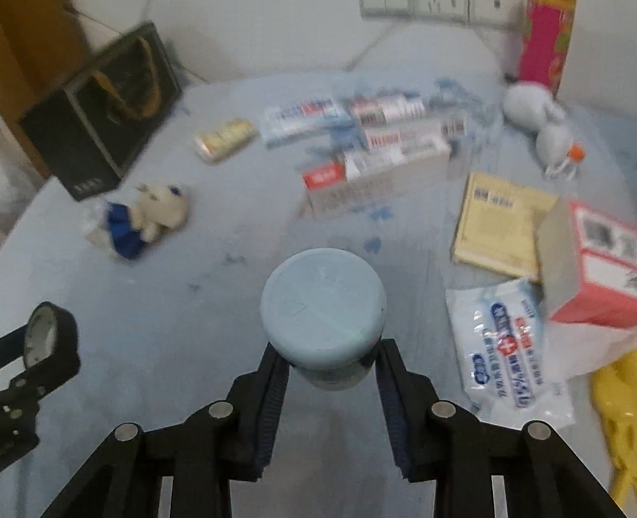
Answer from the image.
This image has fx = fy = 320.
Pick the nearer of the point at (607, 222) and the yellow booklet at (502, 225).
the point at (607, 222)

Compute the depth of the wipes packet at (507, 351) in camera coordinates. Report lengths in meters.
0.18 m

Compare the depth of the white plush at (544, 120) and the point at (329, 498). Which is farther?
the white plush at (544, 120)

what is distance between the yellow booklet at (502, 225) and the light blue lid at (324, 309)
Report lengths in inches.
9 in

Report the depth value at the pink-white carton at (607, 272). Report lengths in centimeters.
15 cm

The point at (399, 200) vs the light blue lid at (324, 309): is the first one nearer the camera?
no

